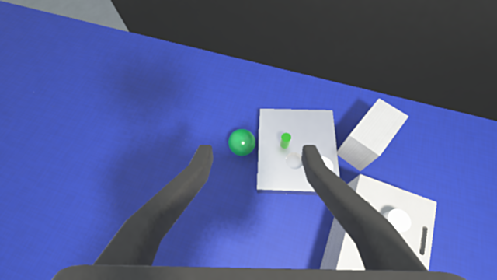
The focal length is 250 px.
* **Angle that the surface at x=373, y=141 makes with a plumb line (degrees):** 90
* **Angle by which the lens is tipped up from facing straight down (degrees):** 24
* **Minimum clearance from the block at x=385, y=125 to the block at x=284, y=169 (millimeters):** 5
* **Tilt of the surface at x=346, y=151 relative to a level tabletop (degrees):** 90
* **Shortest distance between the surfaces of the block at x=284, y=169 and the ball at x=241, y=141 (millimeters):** 5
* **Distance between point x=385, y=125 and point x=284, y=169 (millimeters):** 143
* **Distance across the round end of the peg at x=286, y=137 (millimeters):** 14
